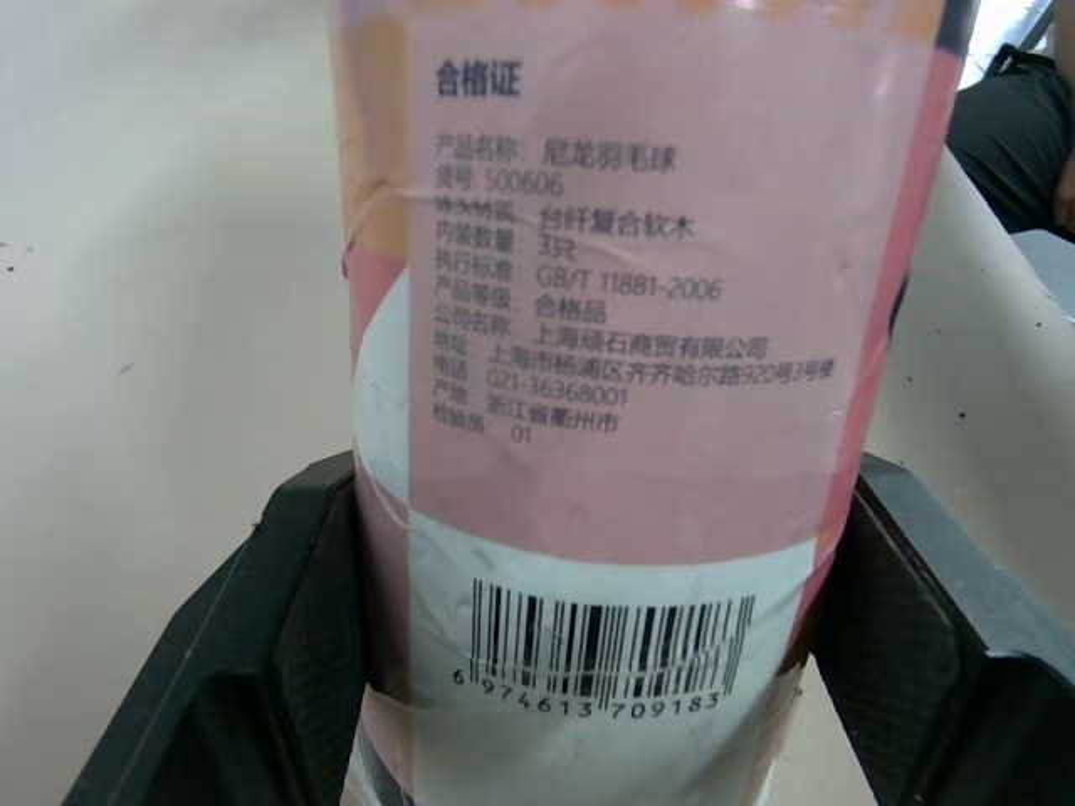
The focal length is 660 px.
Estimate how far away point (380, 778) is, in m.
0.08
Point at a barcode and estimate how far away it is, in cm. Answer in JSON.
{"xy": [602, 654], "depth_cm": 6.1}
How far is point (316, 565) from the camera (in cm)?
6.5
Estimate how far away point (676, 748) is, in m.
0.07
